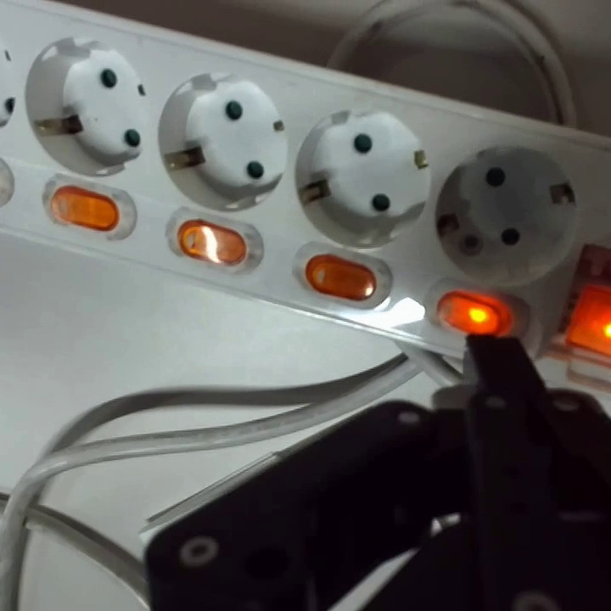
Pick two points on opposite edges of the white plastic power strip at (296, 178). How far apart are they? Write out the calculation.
Physical size ≈ 7.2 cm
Endpoints: (265, 300), (324, 70)
Size in the image = sqrt((324 - 265)^2 + (300 - 70)^2) = 237 px
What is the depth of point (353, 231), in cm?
19.3
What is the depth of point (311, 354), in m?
0.25
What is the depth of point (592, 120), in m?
0.21
